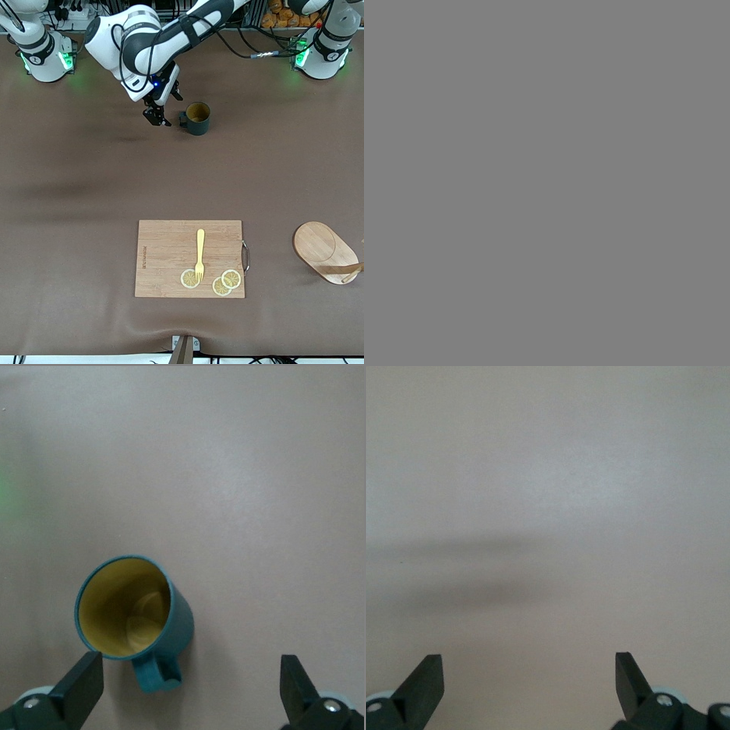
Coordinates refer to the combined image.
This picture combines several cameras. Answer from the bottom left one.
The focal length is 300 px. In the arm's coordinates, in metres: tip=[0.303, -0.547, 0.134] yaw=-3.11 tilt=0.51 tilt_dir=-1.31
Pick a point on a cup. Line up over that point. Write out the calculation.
Cup: at (134, 607)
Where the gripper would land: (220, 677)
Error right in the image ~ -0.093 m
Error up in the image ~ 0.073 m
Image right, in the arm's axes = (cos(yaw), sin(yaw)) = (cos(-3.11), sin(-3.11)) = (-1.000, -0.032)
Image up, in the arm's axes = (-sin(yaw), cos(yaw)) = (0.032, -1.000)
Move = error right * image right + error up * image up = -0.093 * (-1.000, -0.032) + 0.073 * (0.032, -1.000) = (0.095, -0.070) m
New position = tip + move = (0.303, -0.547) + (0.095, -0.070) = (0.398, -0.617) m
Length of the move = sqrt(0.095**2 + (-0.070)**2) = 0.118 m
Lined up to begin with (within 0.02 m)? 0.118 >= 0.02, so no
